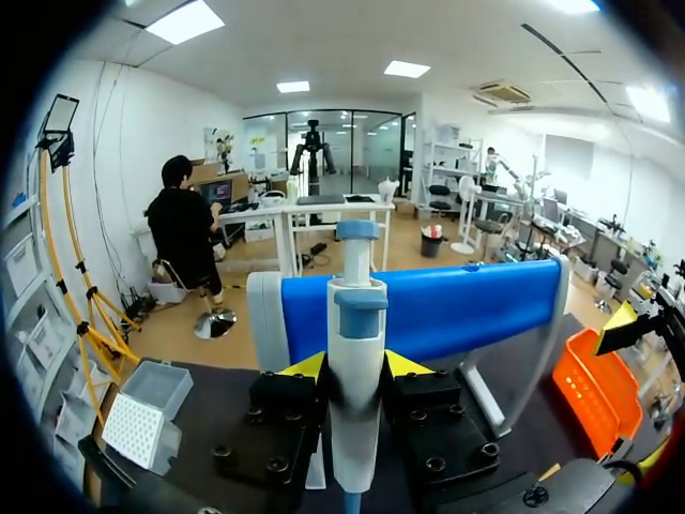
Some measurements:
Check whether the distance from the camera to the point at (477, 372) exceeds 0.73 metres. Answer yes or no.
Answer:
no
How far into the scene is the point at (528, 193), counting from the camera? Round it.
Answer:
around 2.0 metres
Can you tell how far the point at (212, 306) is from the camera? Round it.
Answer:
around 1.6 metres
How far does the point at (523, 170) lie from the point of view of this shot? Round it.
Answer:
around 4.1 metres
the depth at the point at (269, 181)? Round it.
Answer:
around 3.4 metres
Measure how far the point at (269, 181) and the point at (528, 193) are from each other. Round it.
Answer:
around 3.8 metres
